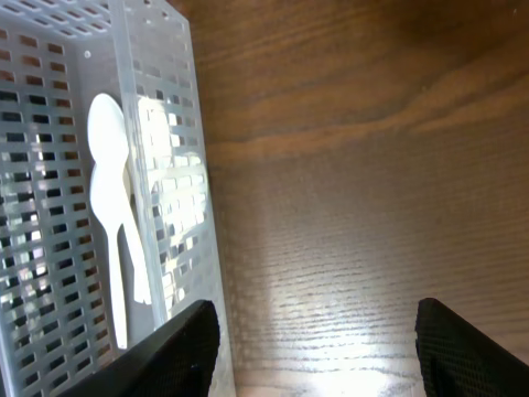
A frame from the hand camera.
Approach-axis distance from fingertips to the perforated container @ (53, 51), please.

9.1 in more.

The perforated container @ (53, 51), left of the hand or right of it?

Left.

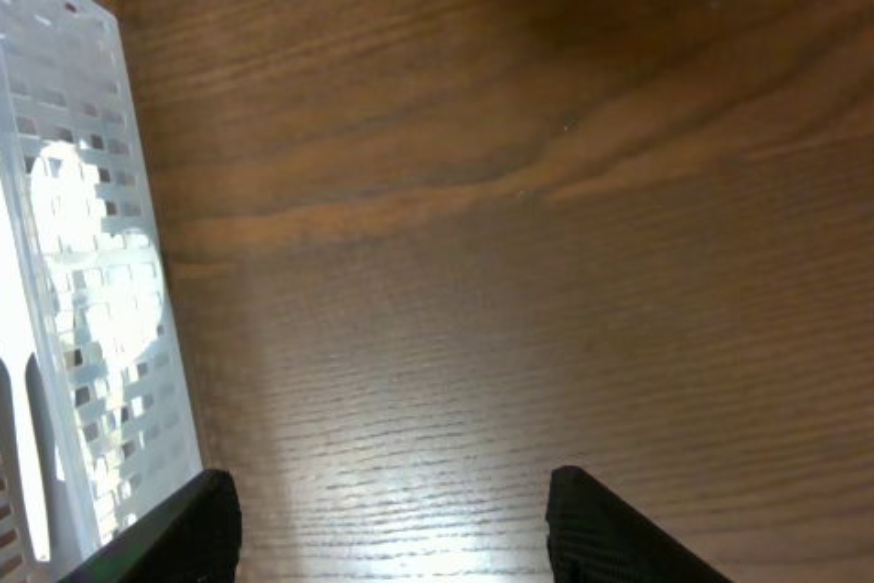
Approach-axis distance from fingertips to the white spoon @ (4, 312), please.

7.4 in more.

The white spoon @ (4, 312), left of the hand or right of it?

Left.

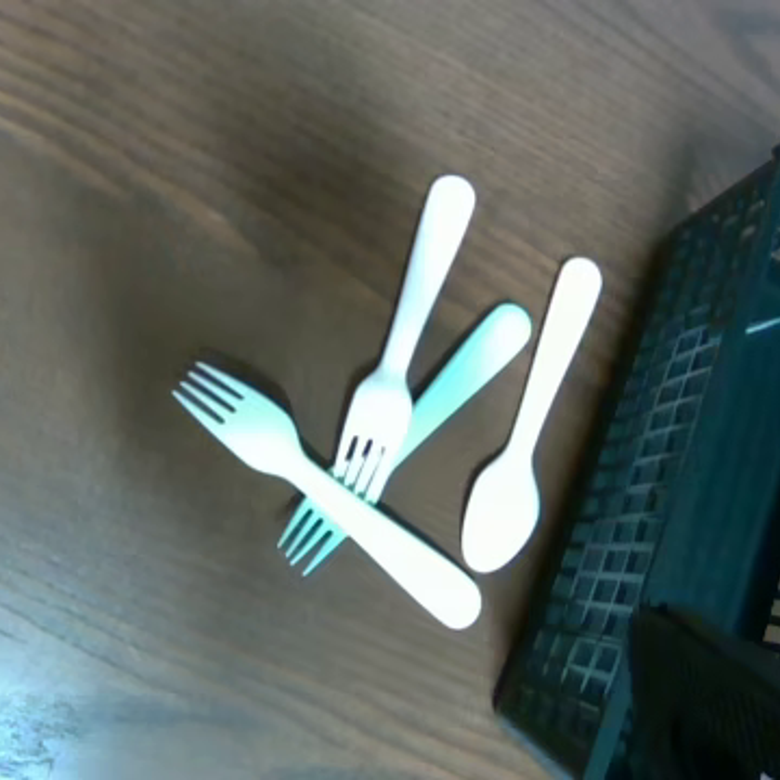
Approach-axis distance from fingertips to the dark basket @ (774, 512), please.

8.2 in more.

The dark basket @ (774, 512), left of the hand or right of it?

Right.

